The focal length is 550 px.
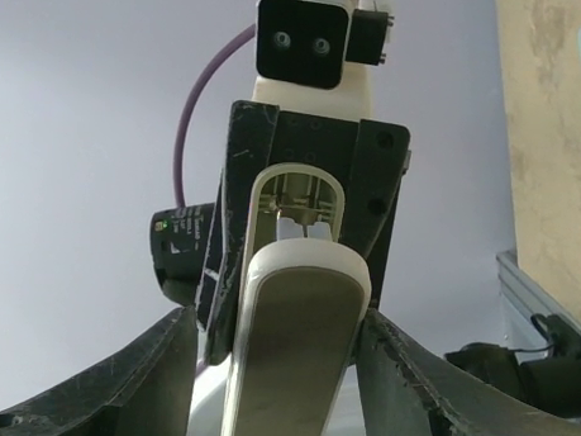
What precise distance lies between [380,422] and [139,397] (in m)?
0.050

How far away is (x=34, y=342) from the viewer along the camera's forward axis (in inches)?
35.32

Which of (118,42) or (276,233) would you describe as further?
(118,42)

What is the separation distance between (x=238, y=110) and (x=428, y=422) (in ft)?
0.610

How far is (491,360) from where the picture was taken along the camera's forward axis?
53.9cm

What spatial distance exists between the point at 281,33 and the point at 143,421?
0.200 metres

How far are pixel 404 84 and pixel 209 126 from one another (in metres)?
0.277

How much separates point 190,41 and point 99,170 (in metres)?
0.232

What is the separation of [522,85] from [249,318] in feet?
1.987

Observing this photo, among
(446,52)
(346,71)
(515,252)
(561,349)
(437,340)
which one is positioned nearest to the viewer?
(346,71)

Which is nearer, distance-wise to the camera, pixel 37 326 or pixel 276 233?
pixel 276 233

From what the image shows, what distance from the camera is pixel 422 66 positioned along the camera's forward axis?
759mm

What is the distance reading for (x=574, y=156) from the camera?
21.12 inches

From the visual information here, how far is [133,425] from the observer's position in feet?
0.272

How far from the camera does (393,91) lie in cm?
76.9

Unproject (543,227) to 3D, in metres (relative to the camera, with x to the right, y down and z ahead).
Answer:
(0.294, 0.012, 0.645)

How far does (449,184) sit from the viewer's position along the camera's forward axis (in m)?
0.798

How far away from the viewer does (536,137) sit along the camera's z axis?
62.6 centimetres

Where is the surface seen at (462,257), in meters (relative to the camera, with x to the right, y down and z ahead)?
(0.256, 0.060, 0.826)

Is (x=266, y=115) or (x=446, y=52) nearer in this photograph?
(x=266, y=115)

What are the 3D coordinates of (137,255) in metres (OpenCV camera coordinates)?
(-0.239, 0.059, 0.849)

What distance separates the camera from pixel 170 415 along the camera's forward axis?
11.0 cm

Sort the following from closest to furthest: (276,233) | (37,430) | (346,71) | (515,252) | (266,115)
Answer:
(37,430), (276,233), (266,115), (346,71), (515,252)
